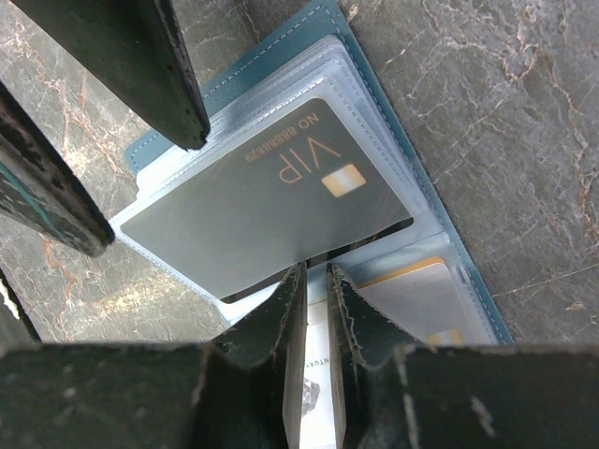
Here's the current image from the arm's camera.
how far away is the surface at column 136, row 224 from the camera in this shot

13.8 centimeters.

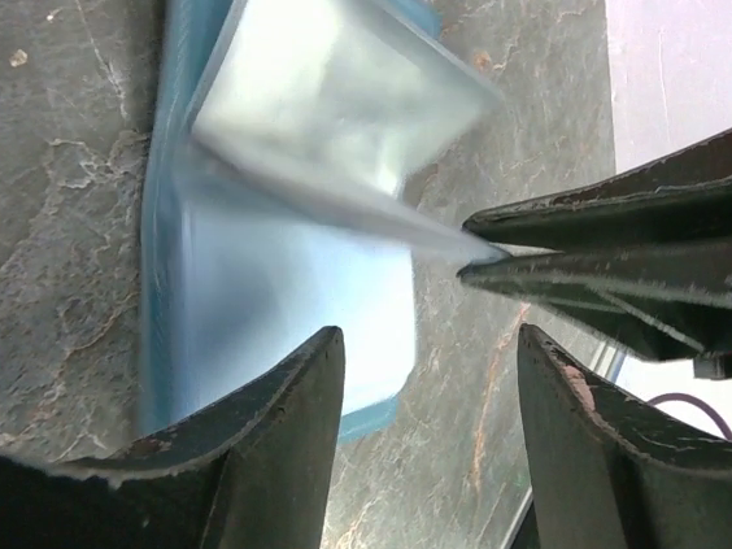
how far away is the surface at column 126, row 53 from the camera in this shot

13.7 centimeters.

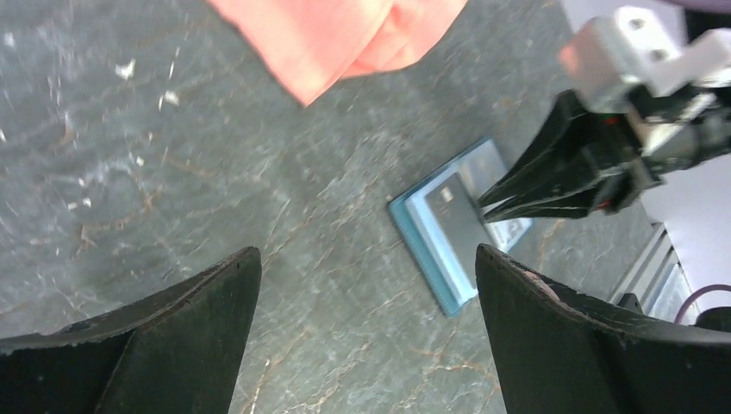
how far away is the surface at column 691, row 262 from the camera in this shot

60.0 centimeters.

